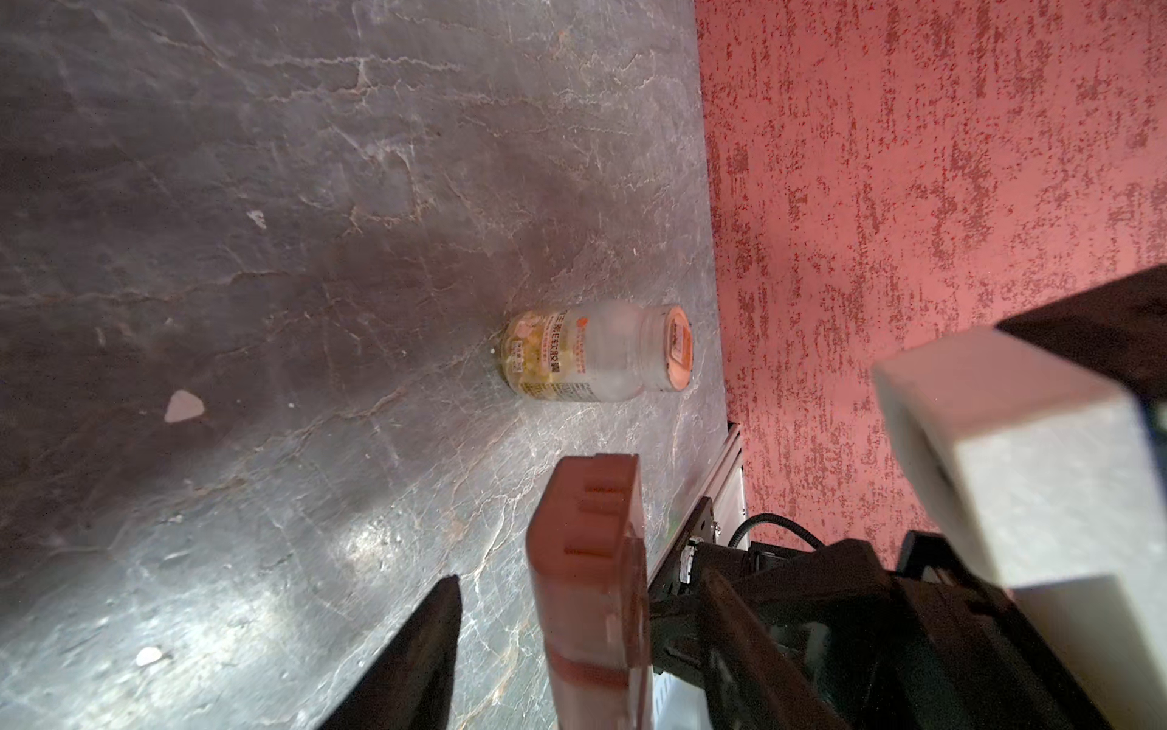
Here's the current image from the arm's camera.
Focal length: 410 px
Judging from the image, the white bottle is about 10.1 centimetres long.
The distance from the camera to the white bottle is 19.5 centimetres.
